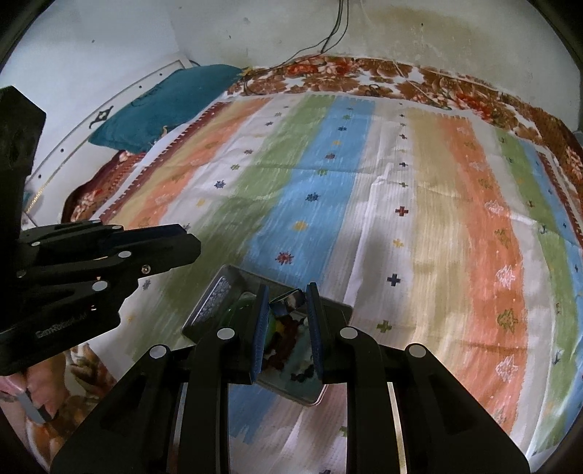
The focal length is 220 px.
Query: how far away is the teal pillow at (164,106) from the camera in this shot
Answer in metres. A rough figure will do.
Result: It's about 0.63 metres away.
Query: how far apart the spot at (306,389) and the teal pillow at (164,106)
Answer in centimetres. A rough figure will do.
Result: Roughly 92 centimetres.
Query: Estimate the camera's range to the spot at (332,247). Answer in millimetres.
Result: Roughly 290 millimetres from the viewpoint.
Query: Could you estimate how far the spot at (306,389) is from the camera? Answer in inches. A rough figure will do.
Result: About 7 inches.
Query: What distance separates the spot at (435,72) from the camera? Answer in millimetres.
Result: Around 536 millimetres.
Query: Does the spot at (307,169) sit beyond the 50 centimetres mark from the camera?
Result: no
